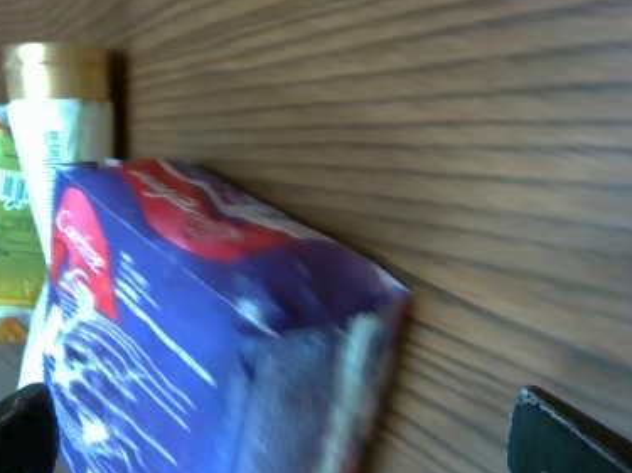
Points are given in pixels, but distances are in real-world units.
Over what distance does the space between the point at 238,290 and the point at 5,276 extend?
0.236 metres

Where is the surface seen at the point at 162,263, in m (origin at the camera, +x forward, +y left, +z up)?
(0.143, 0.041, -0.007)

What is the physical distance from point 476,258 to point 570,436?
7.1 centimetres

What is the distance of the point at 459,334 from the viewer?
15.0cm

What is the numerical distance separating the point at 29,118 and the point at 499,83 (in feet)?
0.655

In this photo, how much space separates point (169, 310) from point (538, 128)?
0.102 metres

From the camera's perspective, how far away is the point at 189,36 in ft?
0.731

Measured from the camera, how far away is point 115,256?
0.518 ft

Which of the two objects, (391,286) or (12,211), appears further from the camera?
(12,211)

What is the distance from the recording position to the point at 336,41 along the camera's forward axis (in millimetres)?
171

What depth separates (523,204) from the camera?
13.6 centimetres

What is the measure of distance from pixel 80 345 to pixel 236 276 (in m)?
0.069

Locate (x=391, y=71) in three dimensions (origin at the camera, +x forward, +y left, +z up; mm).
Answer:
(158, -22, 48)

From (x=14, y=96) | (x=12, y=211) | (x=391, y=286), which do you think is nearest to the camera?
(x=391, y=286)

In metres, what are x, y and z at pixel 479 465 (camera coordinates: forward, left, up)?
(0.149, -0.043, -0.060)

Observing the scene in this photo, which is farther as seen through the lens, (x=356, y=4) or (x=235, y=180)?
(x=235, y=180)

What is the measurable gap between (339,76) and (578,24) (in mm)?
70

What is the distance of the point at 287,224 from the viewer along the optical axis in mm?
165

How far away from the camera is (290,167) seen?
18.8cm

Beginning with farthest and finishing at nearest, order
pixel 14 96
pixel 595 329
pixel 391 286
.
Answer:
1. pixel 14 96
2. pixel 391 286
3. pixel 595 329

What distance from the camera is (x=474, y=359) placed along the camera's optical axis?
148 millimetres

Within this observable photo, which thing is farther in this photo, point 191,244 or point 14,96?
point 14,96

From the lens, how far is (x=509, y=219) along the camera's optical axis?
5.46 inches
